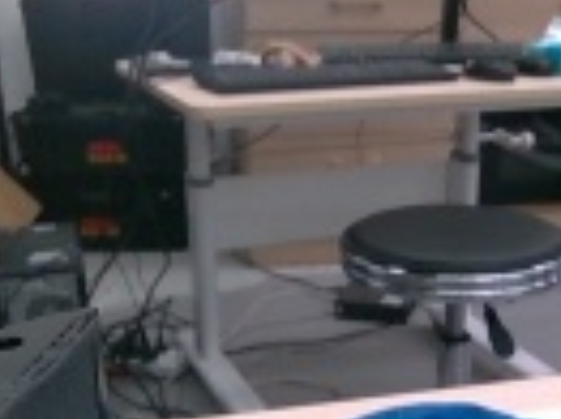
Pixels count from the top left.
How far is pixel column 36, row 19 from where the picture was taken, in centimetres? Maybe 290 centimetres.
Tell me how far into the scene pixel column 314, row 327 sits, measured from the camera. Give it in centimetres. 221 centimetres or so.
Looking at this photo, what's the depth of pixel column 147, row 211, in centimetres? 277 centimetres.
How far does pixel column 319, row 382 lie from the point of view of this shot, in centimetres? Estimated at 190 centimetres.
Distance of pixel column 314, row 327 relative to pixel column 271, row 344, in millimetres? Around 142 millimetres, point to point.
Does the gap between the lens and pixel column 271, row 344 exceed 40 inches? yes
